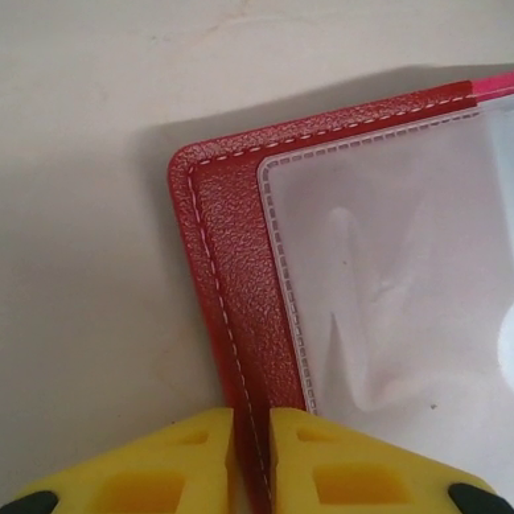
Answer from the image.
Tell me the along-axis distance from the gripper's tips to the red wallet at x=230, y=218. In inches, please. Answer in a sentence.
Ignoring sideways offset, the red wallet at x=230, y=218 is ahead of the fingertips along the gripper's axis by 0.5 in.
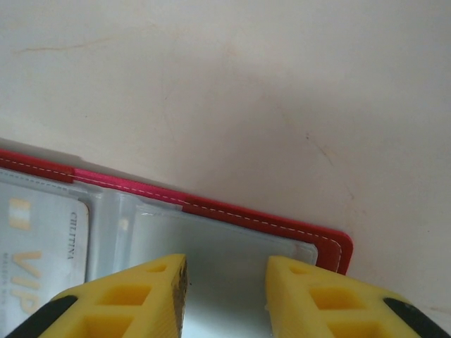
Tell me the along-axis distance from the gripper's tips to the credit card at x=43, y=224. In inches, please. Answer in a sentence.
Ignoring sideways offset, the credit card at x=43, y=224 is ahead of the fingertips along the gripper's axis by 0.7 in.
